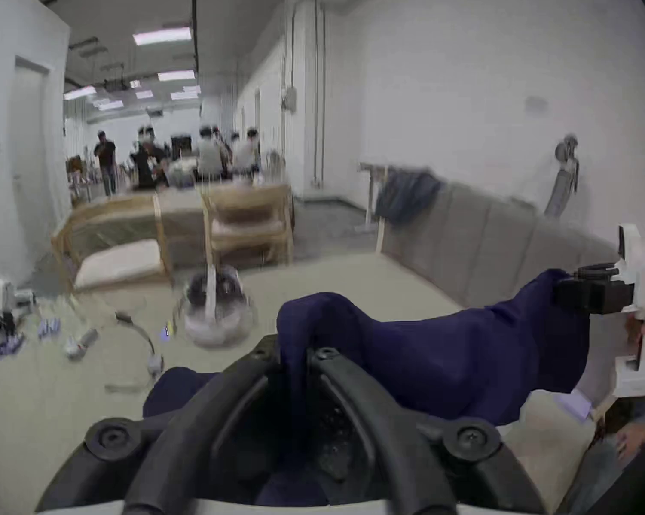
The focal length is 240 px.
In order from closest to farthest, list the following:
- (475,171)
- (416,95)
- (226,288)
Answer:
(226,288), (475,171), (416,95)

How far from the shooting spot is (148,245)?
111.6 cm

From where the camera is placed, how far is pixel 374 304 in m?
0.793

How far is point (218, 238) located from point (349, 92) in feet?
9.930

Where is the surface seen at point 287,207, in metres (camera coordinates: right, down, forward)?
(-0.227, -0.329, 1.572)

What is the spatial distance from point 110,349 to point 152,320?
0.169 m

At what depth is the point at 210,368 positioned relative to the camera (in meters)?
0.506

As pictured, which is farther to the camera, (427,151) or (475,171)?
(427,151)

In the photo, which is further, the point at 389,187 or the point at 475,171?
the point at 475,171

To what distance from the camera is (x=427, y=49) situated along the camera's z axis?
173.1 centimetres

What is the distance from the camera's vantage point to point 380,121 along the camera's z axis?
2.720 metres

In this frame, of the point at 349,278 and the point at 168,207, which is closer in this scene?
the point at 349,278

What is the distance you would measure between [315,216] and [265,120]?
3101 millimetres

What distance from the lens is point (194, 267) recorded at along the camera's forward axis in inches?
71.06

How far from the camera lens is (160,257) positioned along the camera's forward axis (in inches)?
38.89

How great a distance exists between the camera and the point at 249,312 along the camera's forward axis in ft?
2.332

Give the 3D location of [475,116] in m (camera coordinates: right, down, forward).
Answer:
(1.364, -1.161, 1.614)

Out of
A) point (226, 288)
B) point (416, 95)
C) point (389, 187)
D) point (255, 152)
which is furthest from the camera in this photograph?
point (255, 152)

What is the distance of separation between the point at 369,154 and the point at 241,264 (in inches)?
87.39

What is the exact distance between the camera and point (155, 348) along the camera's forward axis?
517 millimetres

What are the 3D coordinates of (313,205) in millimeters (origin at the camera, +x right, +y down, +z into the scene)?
(-143, -818, 3809)

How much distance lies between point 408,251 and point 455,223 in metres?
0.263

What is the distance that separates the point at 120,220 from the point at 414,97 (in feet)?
9.781
